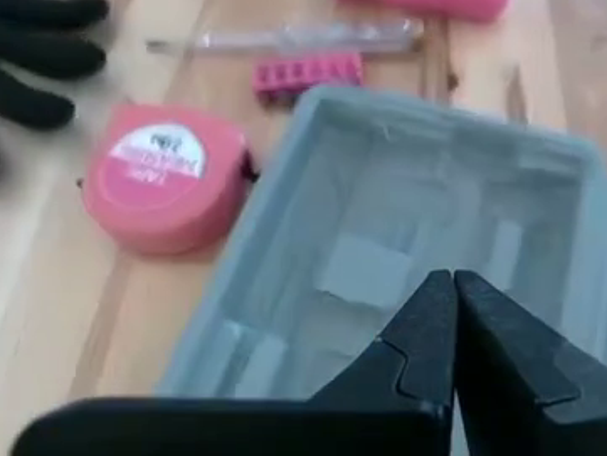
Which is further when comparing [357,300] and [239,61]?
[239,61]

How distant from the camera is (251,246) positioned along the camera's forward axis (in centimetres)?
21.4

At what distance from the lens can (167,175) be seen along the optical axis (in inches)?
8.70

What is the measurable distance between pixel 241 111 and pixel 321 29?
0.210 feet

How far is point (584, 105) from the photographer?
23.0 cm

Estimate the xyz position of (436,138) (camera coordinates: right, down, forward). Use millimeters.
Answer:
(57, -38, 227)

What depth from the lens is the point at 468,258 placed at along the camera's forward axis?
20.6 centimetres

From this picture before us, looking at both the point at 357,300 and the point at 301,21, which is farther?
the point at 301,21

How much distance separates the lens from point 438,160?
22.9cm

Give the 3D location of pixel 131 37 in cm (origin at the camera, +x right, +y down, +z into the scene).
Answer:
(-8.7, -9.8, 29.3)

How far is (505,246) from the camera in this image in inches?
8.10

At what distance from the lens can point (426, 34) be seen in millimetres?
265

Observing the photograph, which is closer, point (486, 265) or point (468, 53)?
point (486, 265)

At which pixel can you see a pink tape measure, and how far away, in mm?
(165, 175), 221 mm

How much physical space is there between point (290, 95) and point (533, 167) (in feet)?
0.38

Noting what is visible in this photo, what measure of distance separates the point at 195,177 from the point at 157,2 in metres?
0.14

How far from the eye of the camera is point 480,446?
0.271 ft

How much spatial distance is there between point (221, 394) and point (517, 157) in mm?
147
